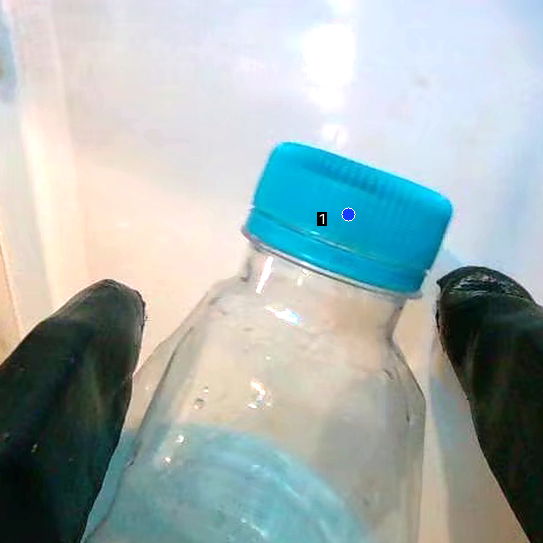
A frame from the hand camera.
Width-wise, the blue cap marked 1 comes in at 1.9 centimetres.
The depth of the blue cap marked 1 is 7.4 centimetres.
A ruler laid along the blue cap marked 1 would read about 3.3 centimetres.
